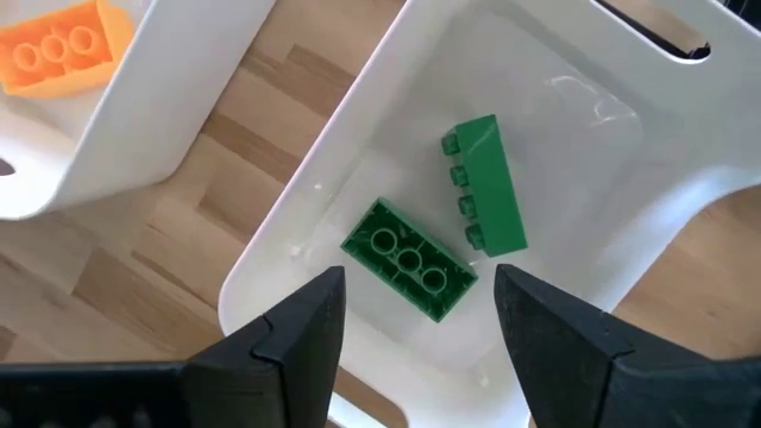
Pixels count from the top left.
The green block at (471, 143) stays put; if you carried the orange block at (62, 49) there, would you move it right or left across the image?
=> right
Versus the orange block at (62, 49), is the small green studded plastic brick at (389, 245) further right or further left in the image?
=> right
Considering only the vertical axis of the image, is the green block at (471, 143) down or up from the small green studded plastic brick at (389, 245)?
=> up
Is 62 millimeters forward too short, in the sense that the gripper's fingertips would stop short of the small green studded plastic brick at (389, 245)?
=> yep
